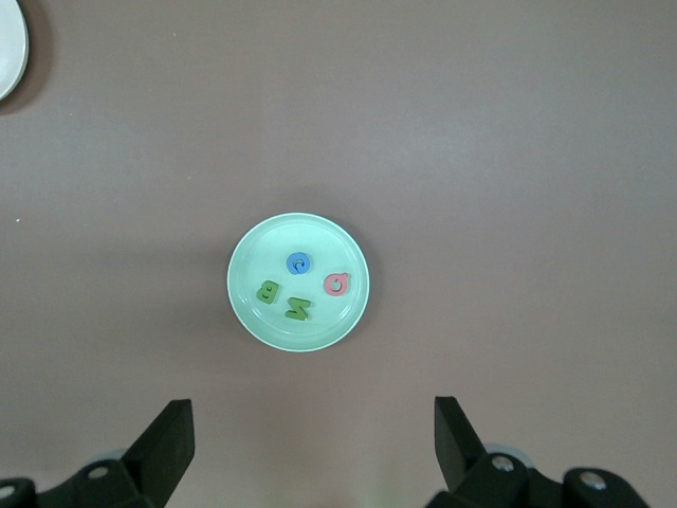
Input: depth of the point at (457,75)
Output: 54.7 centimetres
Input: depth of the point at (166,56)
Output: 55.7 centimetres
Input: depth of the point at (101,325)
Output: 61.8 centimetres
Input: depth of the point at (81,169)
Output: 58.3 centimetres
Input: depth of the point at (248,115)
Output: 56.4 centimetres
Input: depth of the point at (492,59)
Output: 54.3 centimetres
